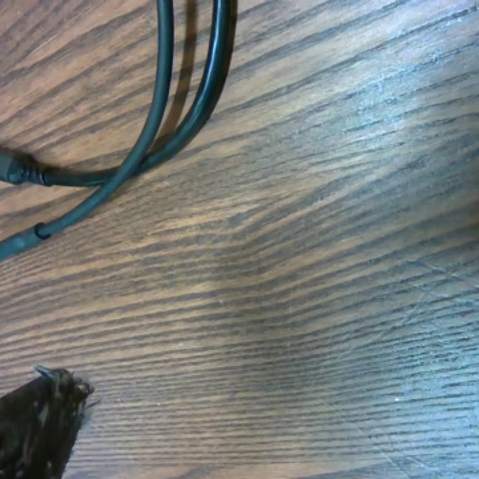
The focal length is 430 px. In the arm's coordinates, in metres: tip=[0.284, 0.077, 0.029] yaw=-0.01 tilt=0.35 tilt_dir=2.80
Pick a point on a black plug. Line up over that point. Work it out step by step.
Black plug: pixel (7, 165)
Where the gripper would land: (341, 317)
Offset right in the picture ≈ -0.123 m
Offset up in the picture ≈ 0.040 m
Picture right, in the arm's axes = (cos(yaw), sin(yaw)) = (cos(-0.01), sin(-0.01)) = (1.000, -0.010)
Picture up, in the arm's axes = (-sin(yaw), cos(yaw)) = (0.010, 1.000)
Move = offset right · picture right + offset up · picture up = -0.123 · (1.000, -0.010) + 0.040 · (0.010, 1.000) = (-0.123, 0.041) m
New position = tip + move = (0.284, 0.077) + (-0.123, 0.041) = (0.161, 0.118) m
Length of the move = √((-0.123)² + 0.041²) = 0.130 m
Already lined up (within 0.02 m)? 0.130 ≥ 0.02, so no
